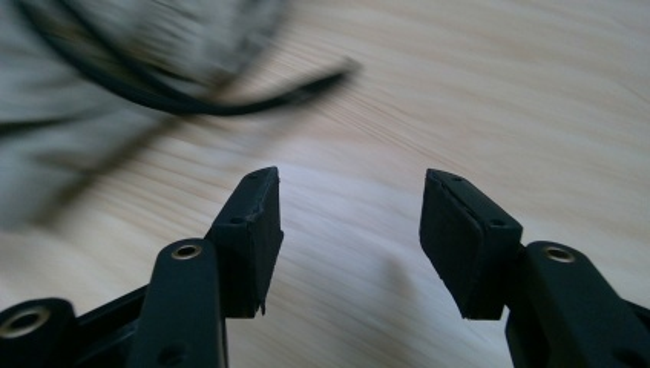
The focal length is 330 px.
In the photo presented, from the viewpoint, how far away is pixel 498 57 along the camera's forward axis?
0.196 meters

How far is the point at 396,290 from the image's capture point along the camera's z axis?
0.428ft

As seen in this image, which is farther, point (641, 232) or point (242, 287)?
point (641, 232)

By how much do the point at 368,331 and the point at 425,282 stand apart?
30 millimetres

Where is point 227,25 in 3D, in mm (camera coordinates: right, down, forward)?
(-60, -98, 206)

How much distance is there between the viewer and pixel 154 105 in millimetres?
181

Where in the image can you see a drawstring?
(190, 100)

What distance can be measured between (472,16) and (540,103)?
7.8 cm

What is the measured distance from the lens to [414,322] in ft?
0.409

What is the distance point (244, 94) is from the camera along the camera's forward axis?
0.185 meters

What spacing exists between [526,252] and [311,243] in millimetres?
87

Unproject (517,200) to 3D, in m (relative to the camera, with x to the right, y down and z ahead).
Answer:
(0.087, 0.007, 0.150)

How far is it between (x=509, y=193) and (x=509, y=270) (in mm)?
90

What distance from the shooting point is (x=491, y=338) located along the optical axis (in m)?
0.122

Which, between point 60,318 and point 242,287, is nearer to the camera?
point 60,318

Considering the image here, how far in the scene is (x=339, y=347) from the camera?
4.75 inches

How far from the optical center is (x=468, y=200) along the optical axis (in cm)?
8.2

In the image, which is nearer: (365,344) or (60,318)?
(60,318)
